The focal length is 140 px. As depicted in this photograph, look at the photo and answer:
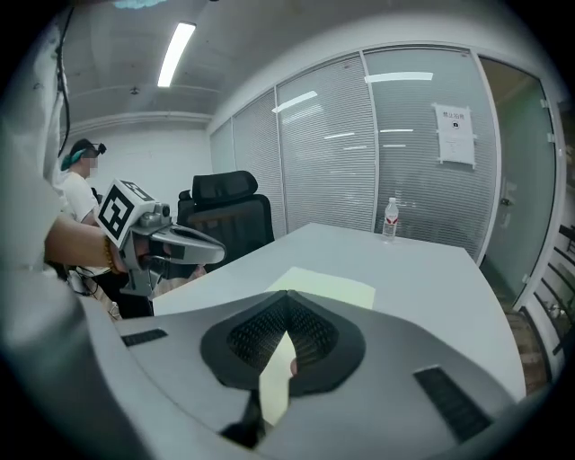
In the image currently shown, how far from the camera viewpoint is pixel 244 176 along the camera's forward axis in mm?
641

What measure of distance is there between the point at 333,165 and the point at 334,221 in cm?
50.6

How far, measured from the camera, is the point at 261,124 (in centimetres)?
137.4

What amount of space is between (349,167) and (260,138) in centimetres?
113.0

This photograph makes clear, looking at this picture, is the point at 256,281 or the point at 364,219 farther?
the point at 364,219

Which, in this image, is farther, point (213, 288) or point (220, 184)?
point (220, 184)

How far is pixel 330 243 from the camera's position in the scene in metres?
0.626

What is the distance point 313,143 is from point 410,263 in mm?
1189

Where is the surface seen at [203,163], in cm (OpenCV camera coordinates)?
(-167.5, -129.1, 226.7)

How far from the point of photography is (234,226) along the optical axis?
626 millimetres

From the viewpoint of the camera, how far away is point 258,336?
7.0cm

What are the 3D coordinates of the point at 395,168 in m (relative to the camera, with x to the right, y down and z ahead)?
(0.782, -0.442, 0.798)

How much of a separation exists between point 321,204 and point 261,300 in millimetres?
1264

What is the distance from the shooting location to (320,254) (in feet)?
1.787

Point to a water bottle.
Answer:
(391,218)

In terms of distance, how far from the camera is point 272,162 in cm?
146.0

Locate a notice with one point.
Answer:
(454,135)

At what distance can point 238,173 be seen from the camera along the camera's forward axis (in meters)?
0.628

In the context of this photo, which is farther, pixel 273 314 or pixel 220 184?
pixel 220 184
